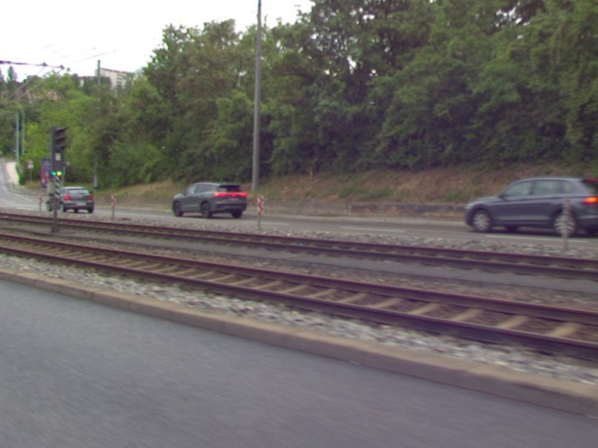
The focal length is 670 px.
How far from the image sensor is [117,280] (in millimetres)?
11619

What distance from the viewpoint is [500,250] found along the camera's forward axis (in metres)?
13.4

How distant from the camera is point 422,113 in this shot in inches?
1024

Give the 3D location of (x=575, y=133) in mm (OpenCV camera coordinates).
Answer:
(9150, -2872, 21184)

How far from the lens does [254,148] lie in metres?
37.2

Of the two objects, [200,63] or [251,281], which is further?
[200,63]

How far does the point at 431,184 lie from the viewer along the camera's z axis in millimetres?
26583

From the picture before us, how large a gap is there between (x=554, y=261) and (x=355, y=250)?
3889 mm

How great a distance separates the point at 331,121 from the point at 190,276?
62.2 ft

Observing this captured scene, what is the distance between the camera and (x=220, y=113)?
43121 millimetres

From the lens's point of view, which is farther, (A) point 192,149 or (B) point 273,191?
(A) point 192,149

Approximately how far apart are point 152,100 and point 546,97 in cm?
3518

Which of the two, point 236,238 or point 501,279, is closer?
point 501,279

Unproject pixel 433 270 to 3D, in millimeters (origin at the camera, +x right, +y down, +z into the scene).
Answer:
(2149, 716, 10488)

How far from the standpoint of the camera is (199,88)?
42511 millimetres

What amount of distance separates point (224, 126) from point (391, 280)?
33.1 m

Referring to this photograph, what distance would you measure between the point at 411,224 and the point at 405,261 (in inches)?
483

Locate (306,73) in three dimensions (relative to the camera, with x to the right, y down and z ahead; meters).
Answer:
(0.37, -7.18, 32.36)

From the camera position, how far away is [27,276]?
11186mm

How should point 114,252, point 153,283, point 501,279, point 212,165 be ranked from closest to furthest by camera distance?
point 501,279 < point 153,283 < point 114,252 < point 212,165

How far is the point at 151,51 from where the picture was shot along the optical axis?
50.5 metres

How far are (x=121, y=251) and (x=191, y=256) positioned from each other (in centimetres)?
285

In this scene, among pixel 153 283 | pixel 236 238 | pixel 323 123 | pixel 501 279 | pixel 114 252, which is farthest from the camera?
pixel 323 123
